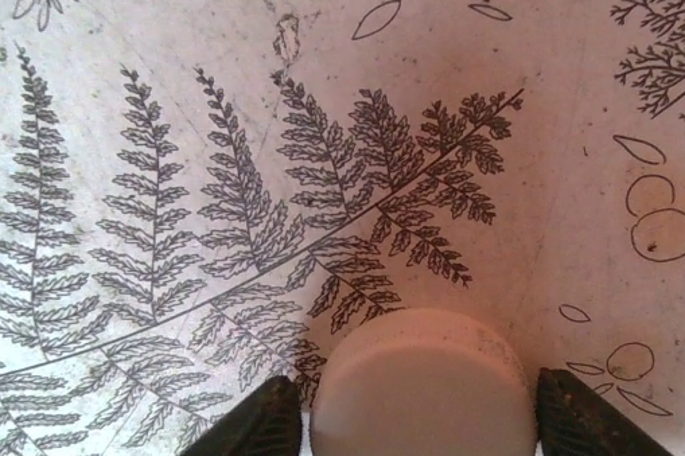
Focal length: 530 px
Are my finger tips less than 0.02 m off from the white bottle cap at x=421, y=428?
a: No
b: Yes
b
